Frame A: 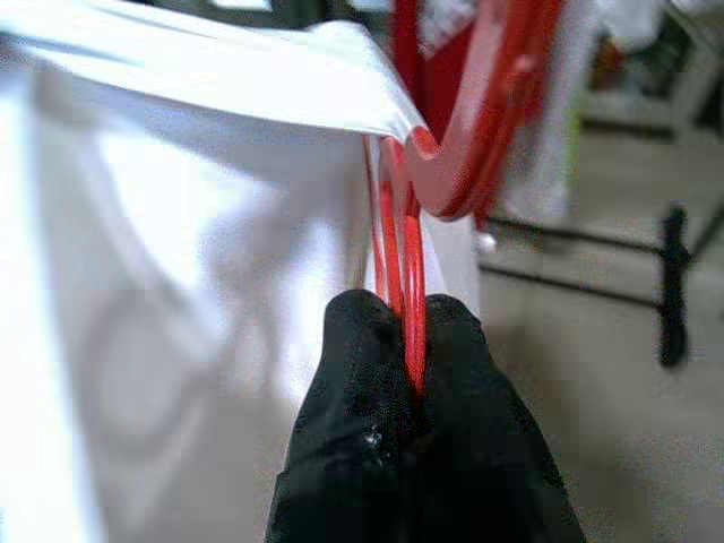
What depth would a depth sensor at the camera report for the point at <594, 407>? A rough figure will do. I'd estimate 0.81 m.
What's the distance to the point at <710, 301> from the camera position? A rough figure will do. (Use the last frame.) It's roughly 0.88 m from the lens.
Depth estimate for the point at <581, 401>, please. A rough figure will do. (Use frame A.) That's 0.82 m.
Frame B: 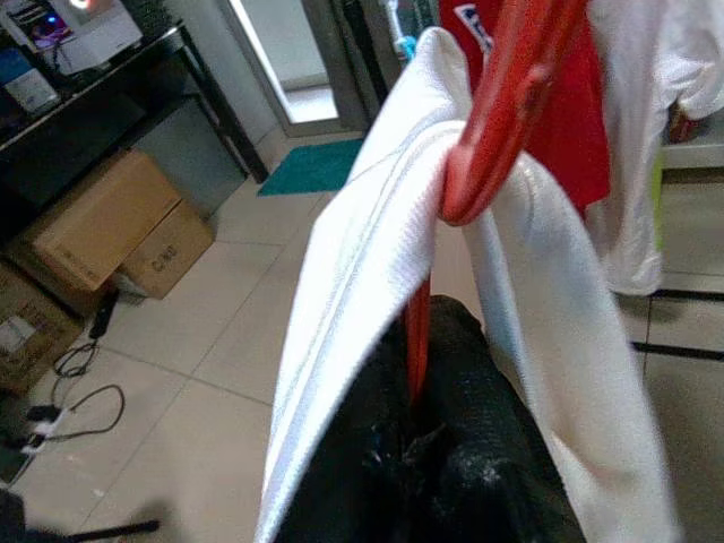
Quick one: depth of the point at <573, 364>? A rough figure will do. The camera is 0.09 m from the point at <573, 364>.
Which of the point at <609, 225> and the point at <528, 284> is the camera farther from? The point at <609, 225> is deeper.
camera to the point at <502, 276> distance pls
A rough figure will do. The point at <502, 276> sits about 0.08 m away.
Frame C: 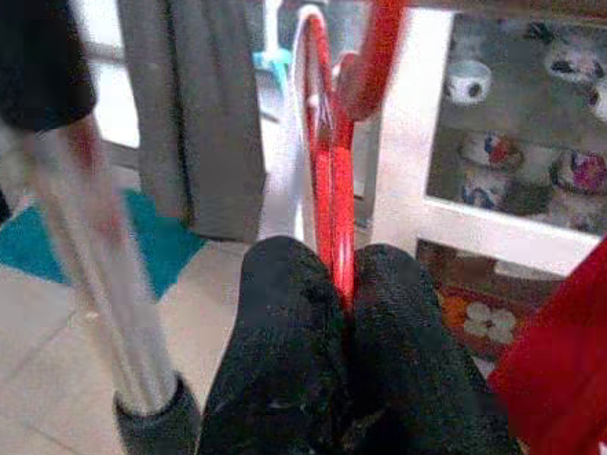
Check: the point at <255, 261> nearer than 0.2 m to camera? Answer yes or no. yes
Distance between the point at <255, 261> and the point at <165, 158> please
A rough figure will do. Best guess: 1.05 m.
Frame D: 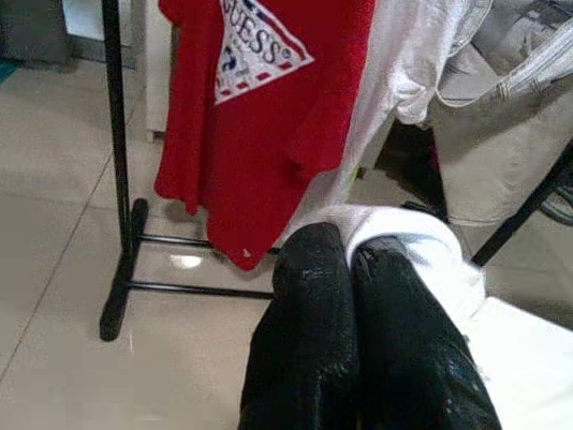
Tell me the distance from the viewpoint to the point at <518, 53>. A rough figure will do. Depth: 0.69 m.
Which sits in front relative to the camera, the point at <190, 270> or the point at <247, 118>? That would be the point at <247, 118>.
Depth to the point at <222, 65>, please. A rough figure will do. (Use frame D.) It's roughly 0.68 m from the lens.
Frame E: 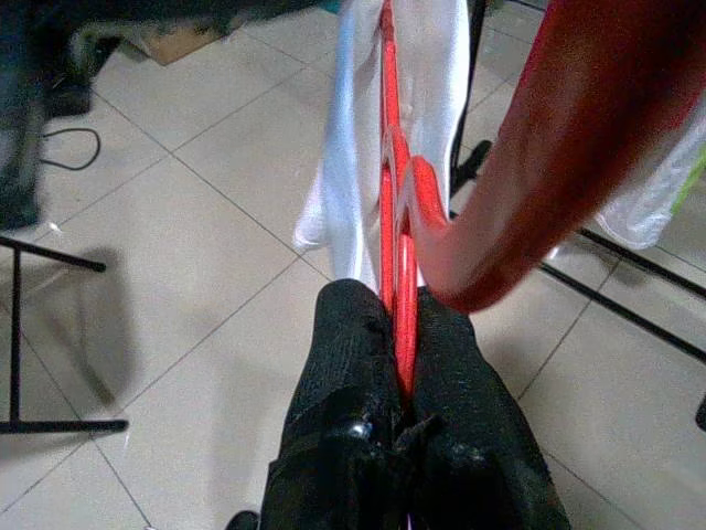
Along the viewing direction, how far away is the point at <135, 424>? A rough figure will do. 0.85 m, roughly.
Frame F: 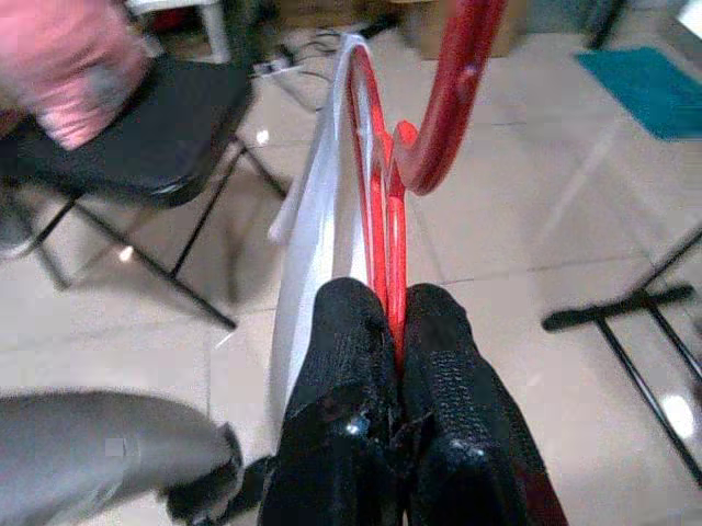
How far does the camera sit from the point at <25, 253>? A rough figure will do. About 1.09 m.
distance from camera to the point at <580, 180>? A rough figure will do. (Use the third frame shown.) Close to 0.63 m.
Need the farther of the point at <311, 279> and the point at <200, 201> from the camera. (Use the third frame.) Farther: the point at <200, 201>
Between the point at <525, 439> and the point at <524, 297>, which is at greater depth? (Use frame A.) The point at <524, 297>, I'd say.
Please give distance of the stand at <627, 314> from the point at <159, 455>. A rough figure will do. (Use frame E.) They're about 0.94 m apart.
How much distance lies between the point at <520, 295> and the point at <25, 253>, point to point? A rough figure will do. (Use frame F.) My estimate is 1.20 m.
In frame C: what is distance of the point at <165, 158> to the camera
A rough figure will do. That's 1.09 m.
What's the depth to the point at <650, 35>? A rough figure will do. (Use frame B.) Around 0.48 m.
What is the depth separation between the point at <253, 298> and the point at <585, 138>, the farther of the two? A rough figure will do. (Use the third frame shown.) My estimate is 0.53 m.
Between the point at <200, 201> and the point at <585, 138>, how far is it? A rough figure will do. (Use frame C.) I'd say 0.75 m.
